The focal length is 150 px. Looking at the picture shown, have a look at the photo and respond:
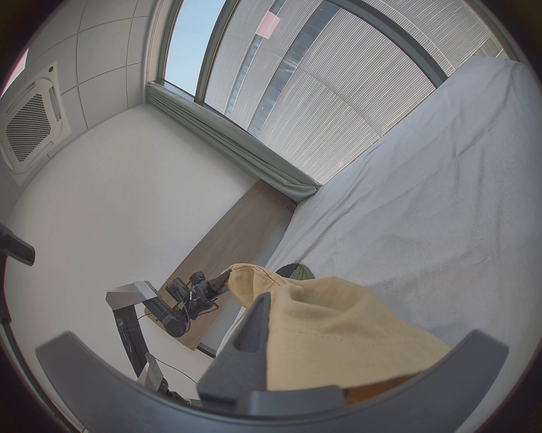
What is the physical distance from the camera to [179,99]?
3.829 ft

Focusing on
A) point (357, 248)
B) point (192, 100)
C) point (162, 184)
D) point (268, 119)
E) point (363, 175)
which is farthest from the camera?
point (192, 100)

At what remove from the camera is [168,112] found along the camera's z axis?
1.318 m

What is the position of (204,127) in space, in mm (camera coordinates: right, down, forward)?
(-673, -902, 1277)

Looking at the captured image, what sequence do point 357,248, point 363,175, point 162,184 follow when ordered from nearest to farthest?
point 357,248, point 363,175, point 162,184

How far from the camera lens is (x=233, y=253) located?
3.408 ft

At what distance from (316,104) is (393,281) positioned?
3.993ft

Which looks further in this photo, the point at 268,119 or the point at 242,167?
the point at 242,167

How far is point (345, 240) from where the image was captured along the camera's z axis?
0.499 m

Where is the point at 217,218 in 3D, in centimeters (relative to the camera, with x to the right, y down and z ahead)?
(-43.0, 1.4, 114.5)

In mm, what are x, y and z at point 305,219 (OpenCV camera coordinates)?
(240, 24, 1017)

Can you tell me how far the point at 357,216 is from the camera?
1.736ft

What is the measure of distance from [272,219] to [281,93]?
42.56 inches

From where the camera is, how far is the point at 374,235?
0.385m

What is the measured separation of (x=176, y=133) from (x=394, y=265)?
200.3cm

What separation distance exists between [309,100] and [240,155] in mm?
771

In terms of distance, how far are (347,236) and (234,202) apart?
100.7cm

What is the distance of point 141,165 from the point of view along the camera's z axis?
1014 mm

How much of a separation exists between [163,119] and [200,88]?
62.4 cm

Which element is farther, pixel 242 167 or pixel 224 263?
pixel 242 167

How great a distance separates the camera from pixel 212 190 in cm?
123.9

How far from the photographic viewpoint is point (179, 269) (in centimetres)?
84.0

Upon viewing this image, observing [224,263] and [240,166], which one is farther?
[240,166]
